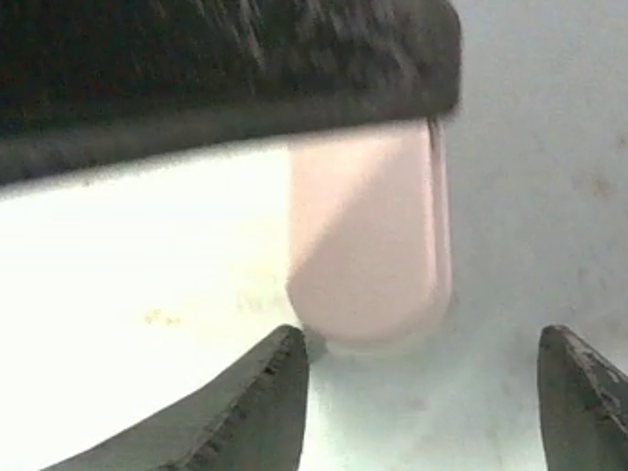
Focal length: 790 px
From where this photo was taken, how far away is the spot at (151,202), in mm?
161
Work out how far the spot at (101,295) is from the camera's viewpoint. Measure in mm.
162
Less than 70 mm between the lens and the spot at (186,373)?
no
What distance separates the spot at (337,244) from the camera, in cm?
11.8
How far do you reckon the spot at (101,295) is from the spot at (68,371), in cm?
1.6
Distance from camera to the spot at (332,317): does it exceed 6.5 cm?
yes
